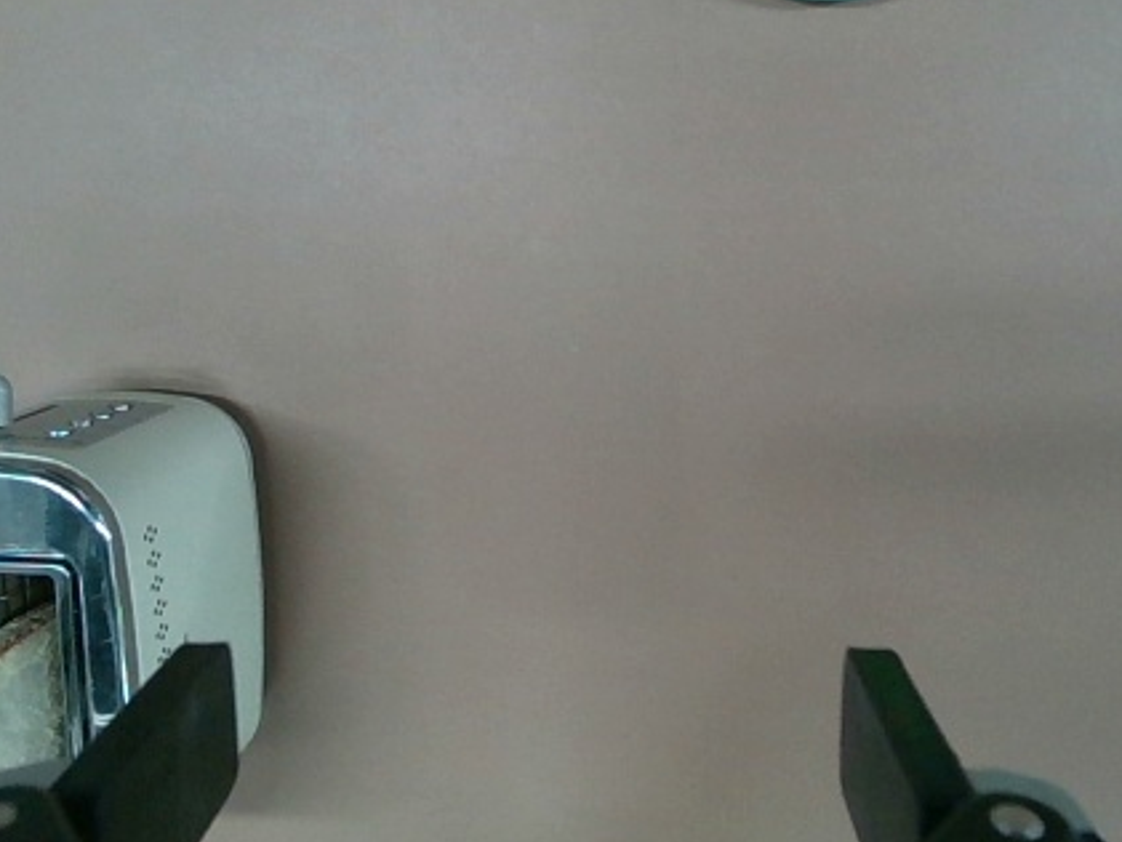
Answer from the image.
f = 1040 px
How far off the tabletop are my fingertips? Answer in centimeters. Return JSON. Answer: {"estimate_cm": 48.0}
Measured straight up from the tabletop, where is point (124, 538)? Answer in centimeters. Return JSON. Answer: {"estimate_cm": 16.6}
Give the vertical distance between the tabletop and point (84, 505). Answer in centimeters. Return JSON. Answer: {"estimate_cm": 17.5}
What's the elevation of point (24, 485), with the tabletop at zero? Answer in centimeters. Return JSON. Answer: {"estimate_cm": 17.6}
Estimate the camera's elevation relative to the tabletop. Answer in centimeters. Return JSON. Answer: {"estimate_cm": 63.4}
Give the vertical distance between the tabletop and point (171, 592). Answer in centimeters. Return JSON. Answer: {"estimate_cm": 12.8}
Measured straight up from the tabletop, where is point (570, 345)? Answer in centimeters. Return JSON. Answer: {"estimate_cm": 0.0}
